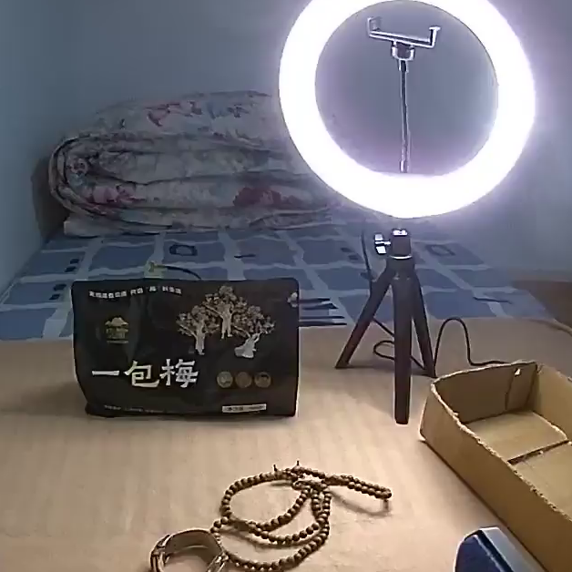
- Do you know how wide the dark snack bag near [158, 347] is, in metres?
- Approximately 0.140 m.
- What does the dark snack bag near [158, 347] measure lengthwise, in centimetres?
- Best guess, 23.1 cm.
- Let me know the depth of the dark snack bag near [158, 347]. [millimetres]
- Depth: 572 mm.
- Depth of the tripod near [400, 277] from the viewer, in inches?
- The depth is 22.5 in.
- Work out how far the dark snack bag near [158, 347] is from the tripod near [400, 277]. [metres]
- roughly 0.266 m
